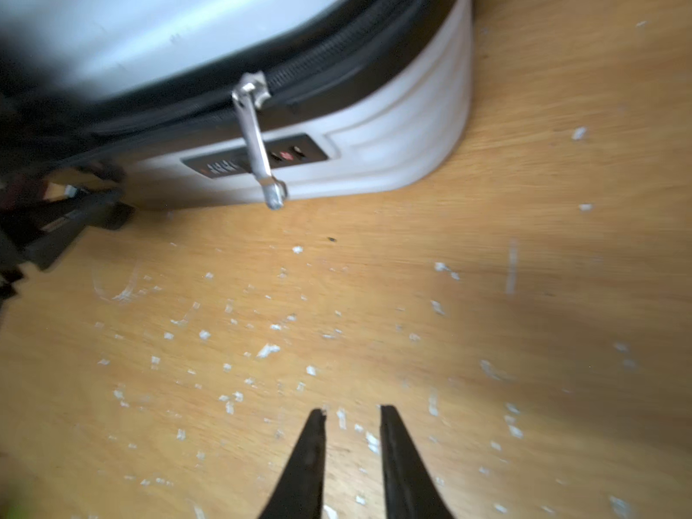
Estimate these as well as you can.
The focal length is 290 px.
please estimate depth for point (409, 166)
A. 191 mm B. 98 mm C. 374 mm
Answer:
A.
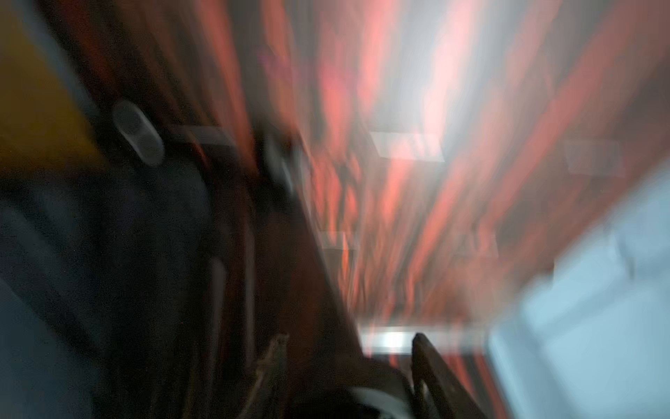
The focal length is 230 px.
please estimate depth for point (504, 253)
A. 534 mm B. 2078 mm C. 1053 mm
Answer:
A.
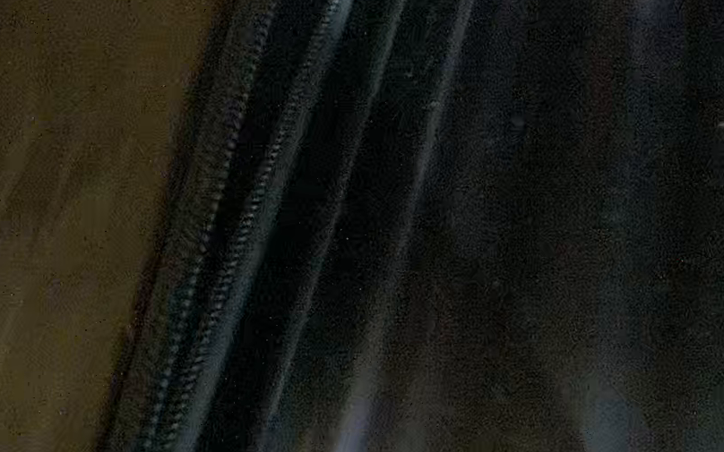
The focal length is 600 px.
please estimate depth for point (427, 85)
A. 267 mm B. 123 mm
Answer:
B.
